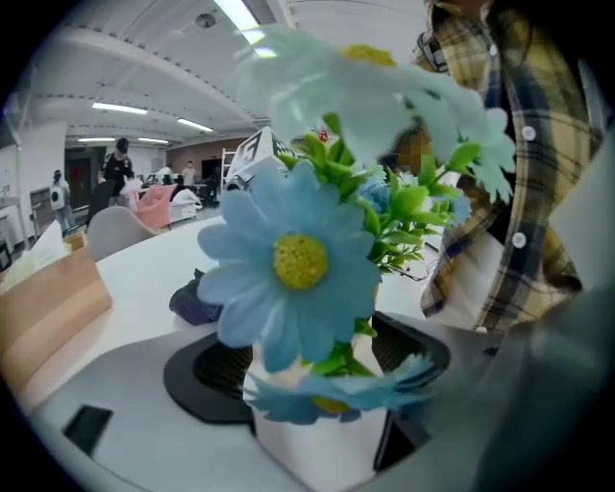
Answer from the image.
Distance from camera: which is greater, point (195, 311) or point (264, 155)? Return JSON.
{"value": "point (264, 155)"}
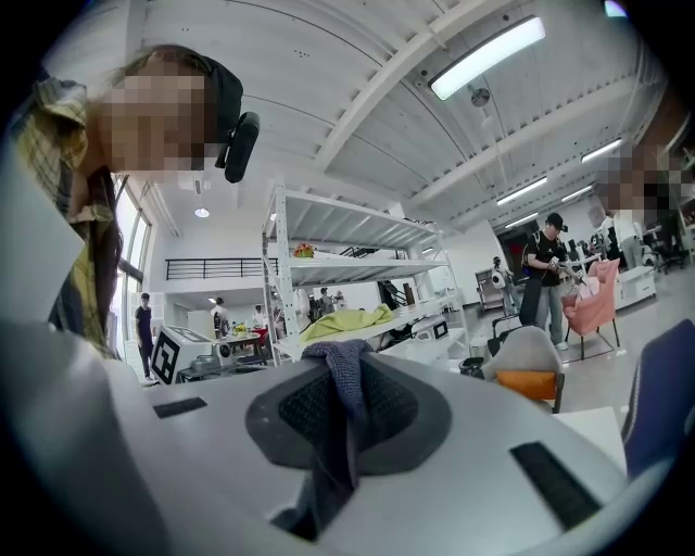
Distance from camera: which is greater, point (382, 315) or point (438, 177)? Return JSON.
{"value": "point (438, 177)"}
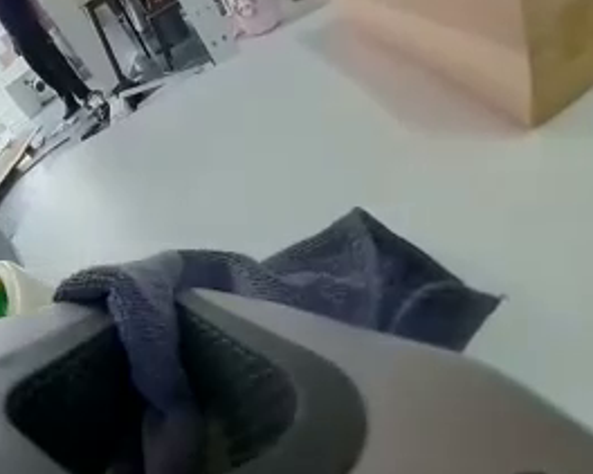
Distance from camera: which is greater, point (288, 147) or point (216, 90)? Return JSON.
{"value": "point (216, 90)"}
